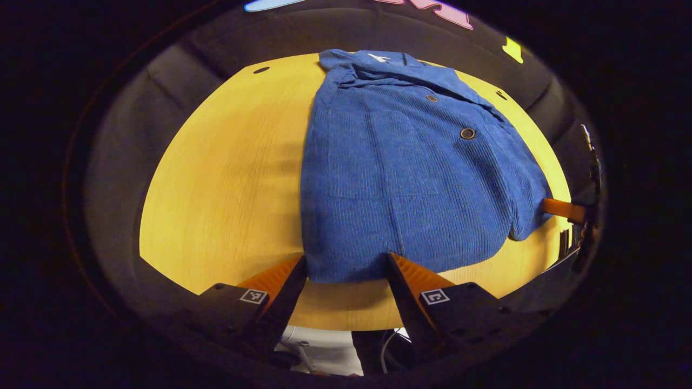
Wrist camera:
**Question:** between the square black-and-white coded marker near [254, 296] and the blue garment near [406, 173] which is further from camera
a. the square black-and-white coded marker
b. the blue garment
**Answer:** b. the blue garment

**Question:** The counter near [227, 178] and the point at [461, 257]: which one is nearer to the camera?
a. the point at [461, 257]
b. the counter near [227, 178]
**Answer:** a. the point at [461, 257]

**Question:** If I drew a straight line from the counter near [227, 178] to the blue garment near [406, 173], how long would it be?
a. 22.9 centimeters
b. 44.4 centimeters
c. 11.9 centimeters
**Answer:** a. 22.9 centimeters

